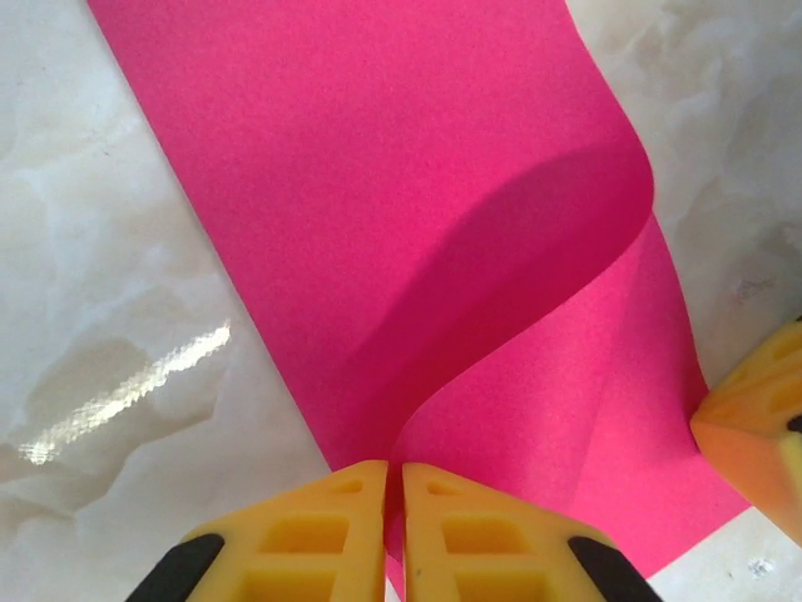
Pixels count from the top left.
Figure out if the end effector must move up or down in its own image frame to point at the loose arch near [414, 188].
Answer: Up
Which direction and how far sideways to align the fingertips with the loose arch near [414, 188]? Give it in centimeters.
Answer: 0.4 centimetres to the right
If the end effector travels 6.1 centimetres straight along where it's pointed, does it stop short of the loose arch near [414, 188]? Yes or no?
Answer: No
